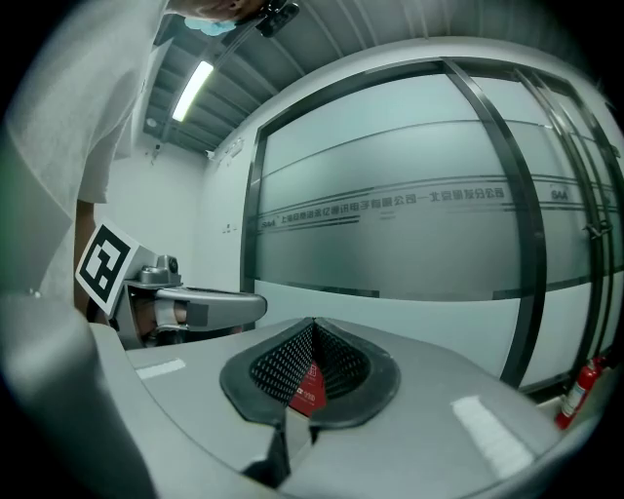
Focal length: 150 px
Q1. Need depth of the surface at <257, 188> from the camera.
A1. The surface at <257, 188> has a depth from the camera of 1.35 meters.

Q2. Find the distance between the surface at <345, 223> and the surface at <431, 236>.
A2. Measured in 3D, the distance from the surface at <345, 223> to the surface at <431, 236> is 0.48 meters.

Q3. Guess how far the surface at <254, 175> is from the lens.
A3. The z-distance from the camera to the surface at <254, 175> is 1.34 meters.

Q4. If you stretched a string from the surface at <262, 188> straight to the surface at <257, 188>, how long would it be?
A4. The distance from the surface at <262, 188> to the surface at <257, 188> is 0.08 meters.

